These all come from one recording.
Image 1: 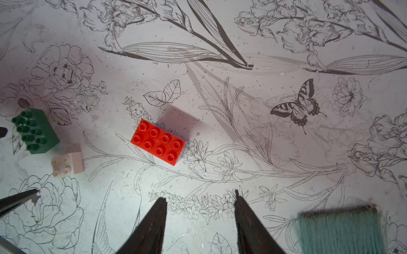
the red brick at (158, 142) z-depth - 18.1 cm.
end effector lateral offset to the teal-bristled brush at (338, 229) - 20.7 cm right.
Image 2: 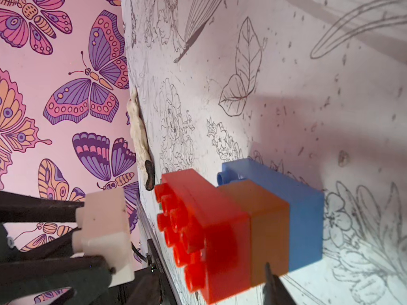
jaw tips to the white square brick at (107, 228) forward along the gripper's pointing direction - 2.9 cm.
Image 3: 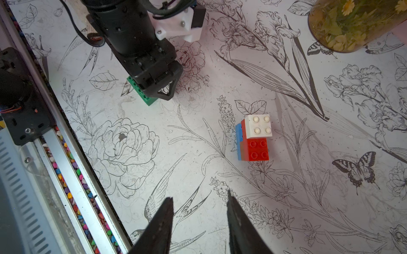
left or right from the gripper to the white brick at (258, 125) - Right.
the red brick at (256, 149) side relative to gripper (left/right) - Right.
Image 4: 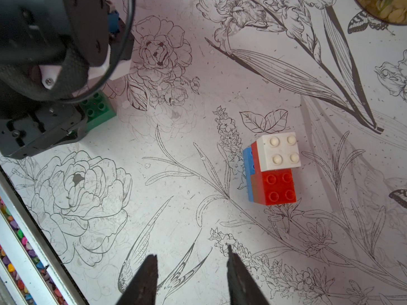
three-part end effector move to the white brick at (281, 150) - 8.3 cm right, 1.4 cm up, 10.0 cm forward.
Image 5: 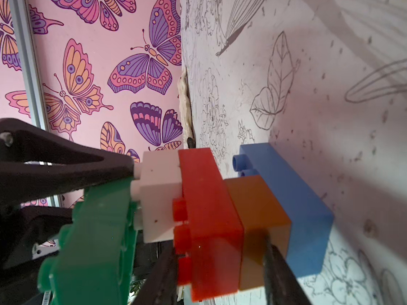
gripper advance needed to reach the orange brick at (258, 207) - 1.3 cm.
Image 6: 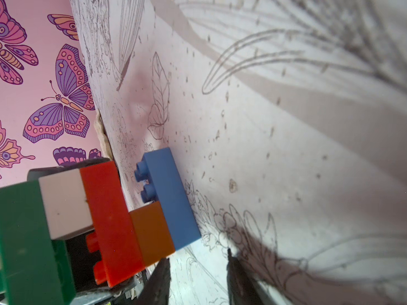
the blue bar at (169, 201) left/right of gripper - Left.
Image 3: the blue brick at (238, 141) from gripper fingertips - 18.7 cm.
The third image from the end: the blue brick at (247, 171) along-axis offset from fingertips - 14.5 cm.
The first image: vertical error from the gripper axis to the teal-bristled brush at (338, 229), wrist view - 13.9 cm down.
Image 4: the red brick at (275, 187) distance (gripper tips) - 12.9 cm.
